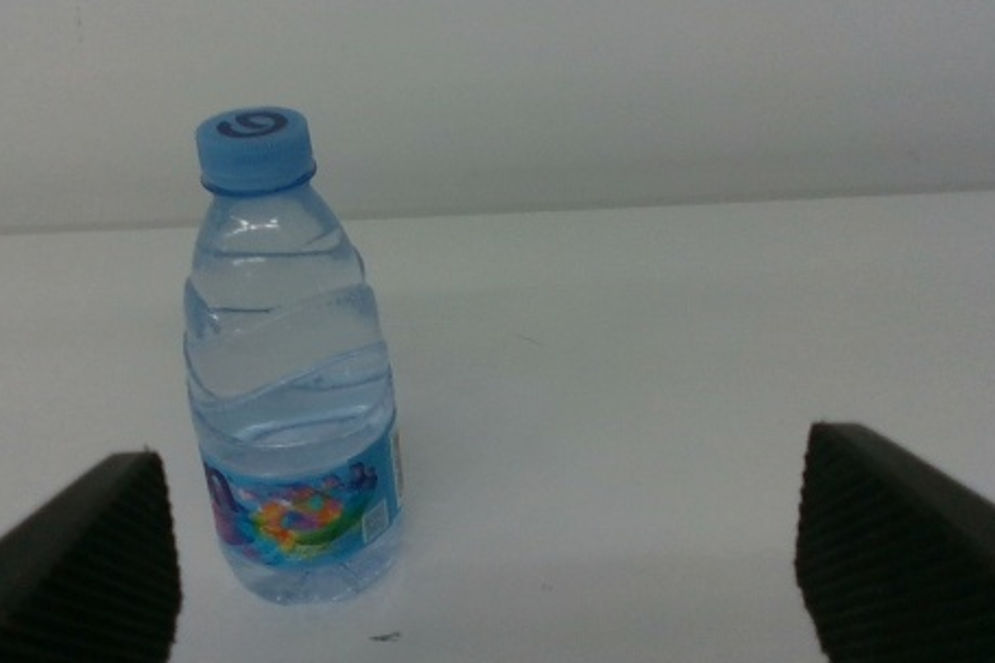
**Question:** gripper aperture needed for the bottle seen at 293,415?
A. 6 cm
B. 13 cm
**Answer:** A

**Question:** How far away from the viewer does the bottle seen at 293,415 sit?
A. 8 cm
B. 16 cm
C. 29 cm
D. 55 cm
**Answer:** C

